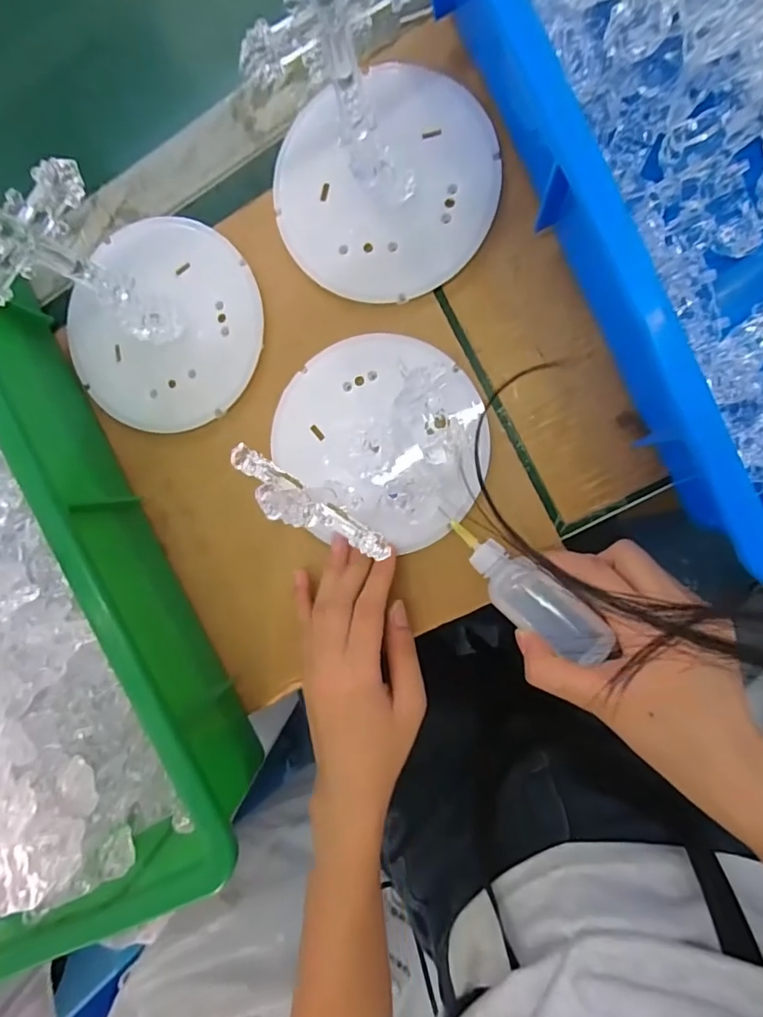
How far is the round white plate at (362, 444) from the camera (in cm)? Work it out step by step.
Opposite edges: (294, 375), (472, 506)
True span: about 13.2 cm
Apparent span = sqrt((472 - 294)^2 + (506 - 375)^2) = 221 px
Focal length: about 520 px
Depth = focal length * true span / apparent span = 520 * 13.2 / 221 = 31.1 cm
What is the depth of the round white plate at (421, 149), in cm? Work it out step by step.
Opposite edges: (387, 62), (387, 304)
True span: about 14.1 cm
Apparent span = 304 - 62 = 242 px
Depth = focal length * true span / apparent span = 520 * 14.1 / 242 = 30.3 cm
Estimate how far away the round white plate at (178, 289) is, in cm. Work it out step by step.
Opposite edges: (165, 216), (165, 434)
True span: about 13.7 cm
Apparent span = 434 - 216 = 218 px
Depth = focal length * true span / apparent span = 520 * 13.7 / 218 = 32.7 cm
